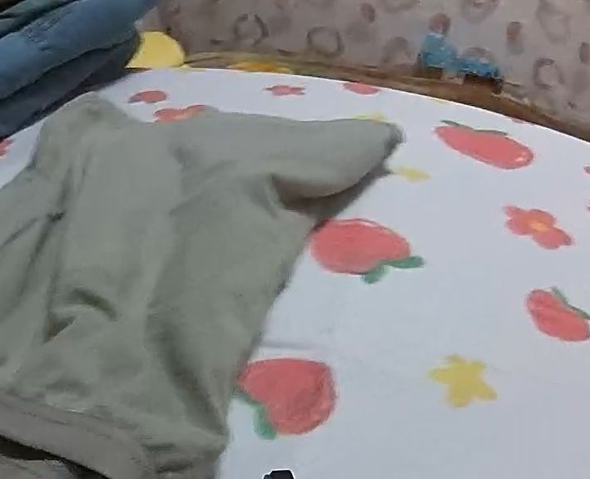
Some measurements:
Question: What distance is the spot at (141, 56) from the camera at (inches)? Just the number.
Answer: 46.9

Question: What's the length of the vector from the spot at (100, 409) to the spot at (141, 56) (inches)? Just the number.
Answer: 47.0

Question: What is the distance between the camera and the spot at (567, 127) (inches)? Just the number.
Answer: 55.2

